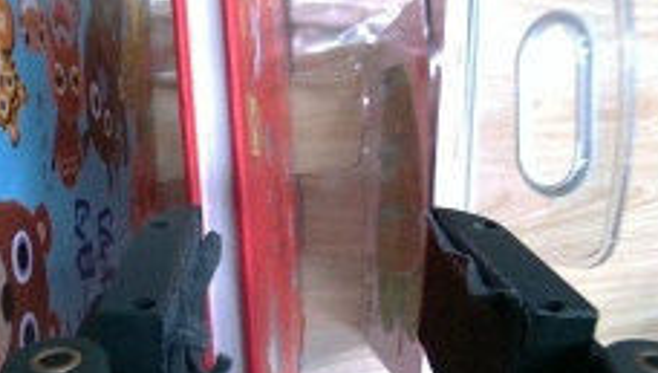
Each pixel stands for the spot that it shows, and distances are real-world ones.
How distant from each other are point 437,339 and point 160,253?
0.047 metres

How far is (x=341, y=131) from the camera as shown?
38.0 centimetres

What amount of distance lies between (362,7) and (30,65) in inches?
10.39

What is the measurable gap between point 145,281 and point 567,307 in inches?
2.11

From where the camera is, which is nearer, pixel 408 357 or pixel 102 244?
pixel 102 244

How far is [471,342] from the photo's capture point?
9.2 cm

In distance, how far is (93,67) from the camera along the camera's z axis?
0.202 m

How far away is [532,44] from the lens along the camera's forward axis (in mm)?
312

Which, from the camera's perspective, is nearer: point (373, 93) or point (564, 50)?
point (564, 50)

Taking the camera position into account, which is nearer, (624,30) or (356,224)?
(624,30)

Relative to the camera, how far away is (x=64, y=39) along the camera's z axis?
6.68 inches

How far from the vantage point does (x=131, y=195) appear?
0.817 feet

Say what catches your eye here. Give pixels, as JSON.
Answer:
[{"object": "red book", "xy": [249, 250]}]

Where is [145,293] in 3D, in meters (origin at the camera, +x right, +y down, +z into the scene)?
(-0.024, 0.014, 0.078)

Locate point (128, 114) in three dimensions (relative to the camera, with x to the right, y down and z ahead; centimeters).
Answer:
(-8.2, -2.9, 25.1)

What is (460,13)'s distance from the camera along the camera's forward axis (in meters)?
0.259

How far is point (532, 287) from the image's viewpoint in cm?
8.5

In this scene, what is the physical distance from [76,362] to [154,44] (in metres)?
0.280
